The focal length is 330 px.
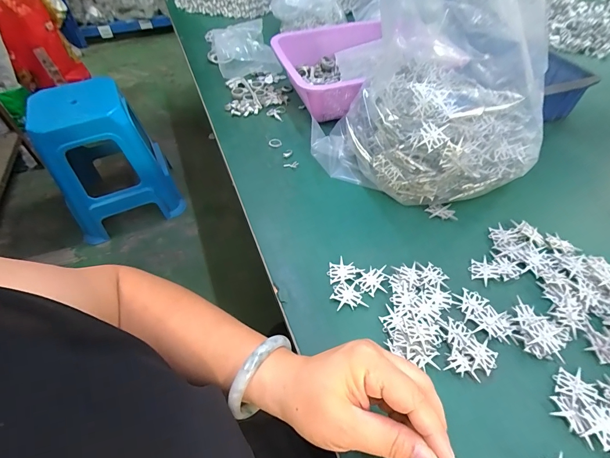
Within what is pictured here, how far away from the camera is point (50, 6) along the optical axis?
75.90 inches

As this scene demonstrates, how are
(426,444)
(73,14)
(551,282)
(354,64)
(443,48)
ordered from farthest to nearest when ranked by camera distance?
(73,14) > (354,64) > (443,48) > (551,282) > (426,444)

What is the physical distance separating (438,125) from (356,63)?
300 mm

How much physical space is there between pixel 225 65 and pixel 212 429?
65.7cm

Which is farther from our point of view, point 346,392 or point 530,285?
point 530,285

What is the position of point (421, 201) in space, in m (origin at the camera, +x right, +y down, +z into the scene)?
(0.156, -0.036, 0.439)

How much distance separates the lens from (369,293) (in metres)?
0.358

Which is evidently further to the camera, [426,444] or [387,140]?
[387,140]

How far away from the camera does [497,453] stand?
0.869ft

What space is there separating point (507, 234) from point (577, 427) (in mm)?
206

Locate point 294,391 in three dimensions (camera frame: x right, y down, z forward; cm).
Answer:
(-0.7, 10.7, 21.7)

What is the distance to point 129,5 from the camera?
2.183 metres

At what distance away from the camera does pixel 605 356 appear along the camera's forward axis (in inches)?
12.13

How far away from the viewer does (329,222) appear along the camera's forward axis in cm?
42.7

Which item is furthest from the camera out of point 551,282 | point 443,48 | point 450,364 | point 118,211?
point 118,211

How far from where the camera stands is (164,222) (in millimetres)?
1377

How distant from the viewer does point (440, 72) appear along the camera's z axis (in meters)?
0.445

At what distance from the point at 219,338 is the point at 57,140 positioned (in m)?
1.092

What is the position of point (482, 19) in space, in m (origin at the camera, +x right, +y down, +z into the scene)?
(0.269, -0.317, 0.496)

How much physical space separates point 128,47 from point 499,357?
2.832m

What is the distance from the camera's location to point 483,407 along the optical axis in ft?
0.936

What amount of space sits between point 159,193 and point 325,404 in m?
1.277

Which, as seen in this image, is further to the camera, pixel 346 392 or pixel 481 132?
pixel 481 132
